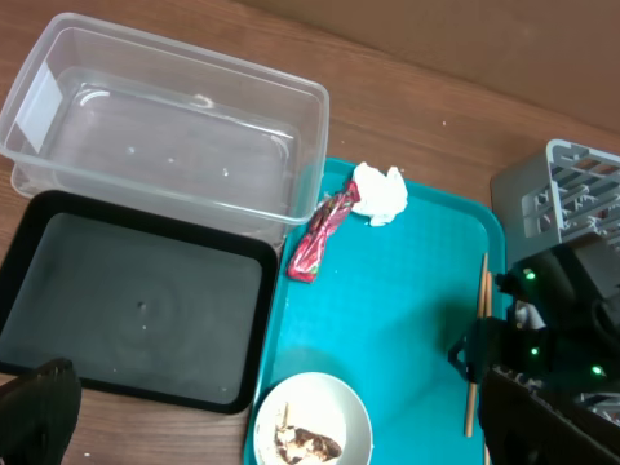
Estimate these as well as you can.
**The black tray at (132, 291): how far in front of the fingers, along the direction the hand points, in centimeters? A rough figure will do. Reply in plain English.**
The axial distance from the jaws to the black tray is 31 cm.

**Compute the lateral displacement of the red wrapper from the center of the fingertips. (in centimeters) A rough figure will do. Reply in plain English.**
The lateral offset of the red wrapper from the gripper fingertips is 6 cm right.

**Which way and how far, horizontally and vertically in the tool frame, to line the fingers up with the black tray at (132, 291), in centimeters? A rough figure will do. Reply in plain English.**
Aligning the claw with the black tray at (132, 291) in the gripper's own frame takes 16 cm left and 19 cm down.

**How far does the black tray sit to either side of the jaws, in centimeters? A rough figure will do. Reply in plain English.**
For the fingers to line up with the black tray, the hand should shift 16 cm left.

